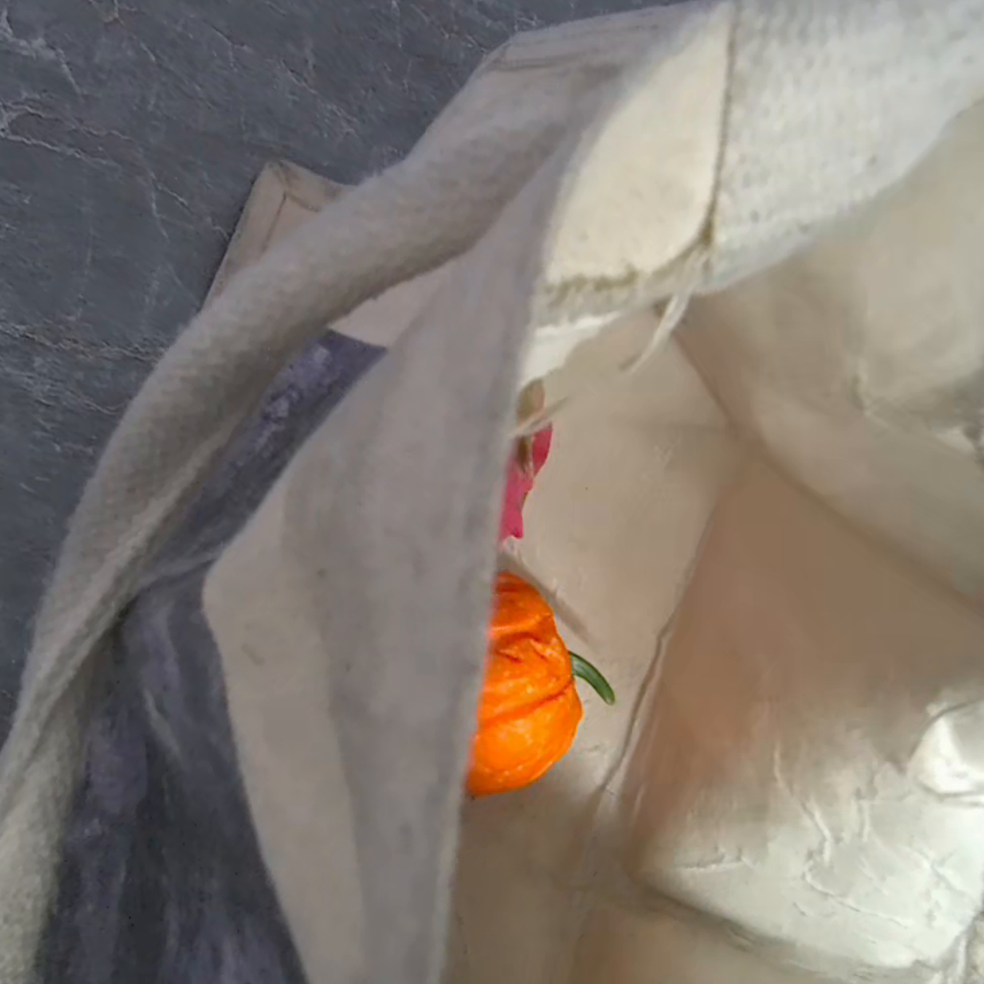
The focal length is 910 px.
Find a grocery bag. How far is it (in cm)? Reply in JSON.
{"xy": [830, 772], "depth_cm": 27.8}
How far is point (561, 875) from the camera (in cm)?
35.4
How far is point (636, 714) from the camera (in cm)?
35.7
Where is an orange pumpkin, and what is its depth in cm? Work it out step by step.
Location: (526, 705)
Endpoints: (517, 788), (545, 600)
Size in the image = √((545 − 517)² + (788 − 600)²) = 190 px
Actual size ≈ 6.3 cm
Distance from the camera = focal length × actual size / size in the image = 910 × 6.3 / 190 = 30.2 cm
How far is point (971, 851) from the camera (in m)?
0.262
